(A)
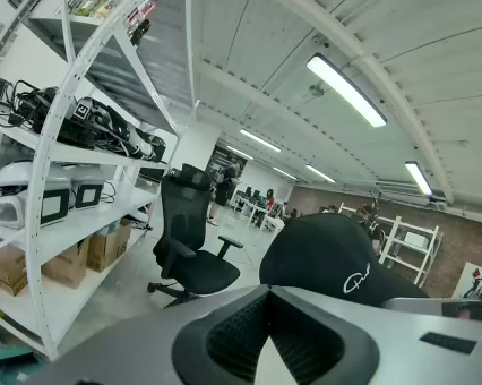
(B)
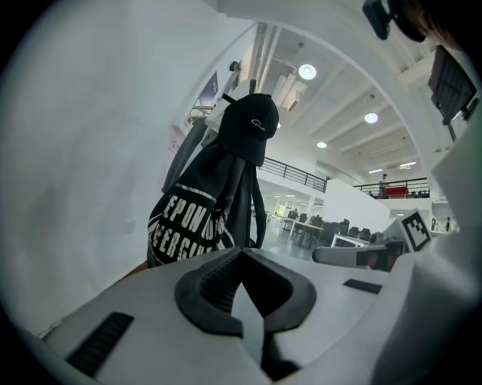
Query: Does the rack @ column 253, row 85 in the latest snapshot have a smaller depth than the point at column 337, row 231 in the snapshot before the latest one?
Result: no
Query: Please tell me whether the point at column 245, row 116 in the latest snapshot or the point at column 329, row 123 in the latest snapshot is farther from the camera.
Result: the point at column 329, row 123 in the latest snapshot
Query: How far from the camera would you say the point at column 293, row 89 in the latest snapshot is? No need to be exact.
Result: 3.2 metres
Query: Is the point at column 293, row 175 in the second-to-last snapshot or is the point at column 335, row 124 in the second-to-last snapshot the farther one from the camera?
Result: the point at column 293, row 175 in the second-to-last snapshot
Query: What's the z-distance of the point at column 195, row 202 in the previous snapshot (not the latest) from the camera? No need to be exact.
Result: 1.4 metres
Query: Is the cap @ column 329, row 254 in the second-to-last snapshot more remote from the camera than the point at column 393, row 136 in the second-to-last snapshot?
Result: no
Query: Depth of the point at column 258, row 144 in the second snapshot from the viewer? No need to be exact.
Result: 0.3 metres
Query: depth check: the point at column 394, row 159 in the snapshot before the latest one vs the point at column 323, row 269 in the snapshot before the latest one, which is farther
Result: the point at column 394, row 159 in the snapshot before the latest one
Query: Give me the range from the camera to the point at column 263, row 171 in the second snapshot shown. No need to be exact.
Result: 6.2 metres
